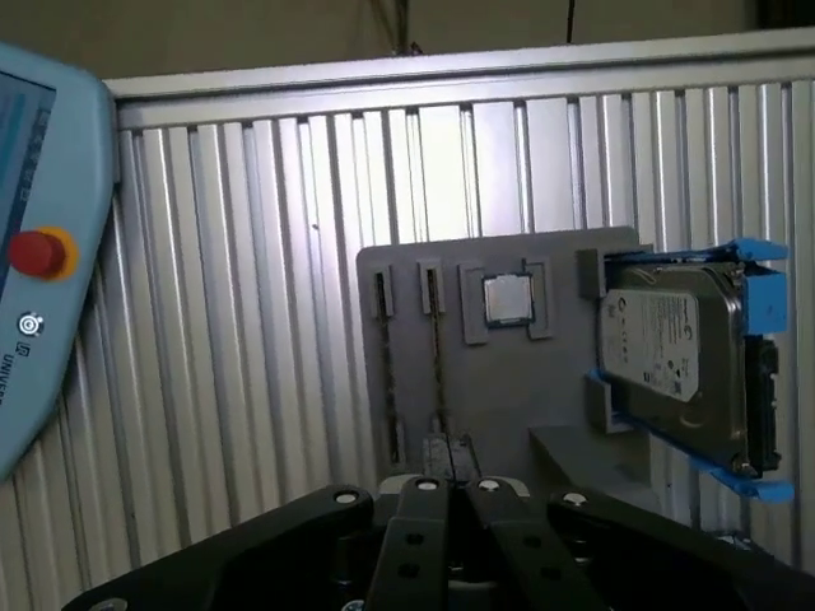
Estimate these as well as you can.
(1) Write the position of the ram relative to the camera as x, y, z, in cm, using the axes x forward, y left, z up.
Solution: (36.4, -2.1, -3.7)
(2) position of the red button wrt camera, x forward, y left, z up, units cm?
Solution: (31.3, 23.2, 3.6)
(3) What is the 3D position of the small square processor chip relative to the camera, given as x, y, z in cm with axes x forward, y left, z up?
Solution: (35.5, -7.1, 0.8)
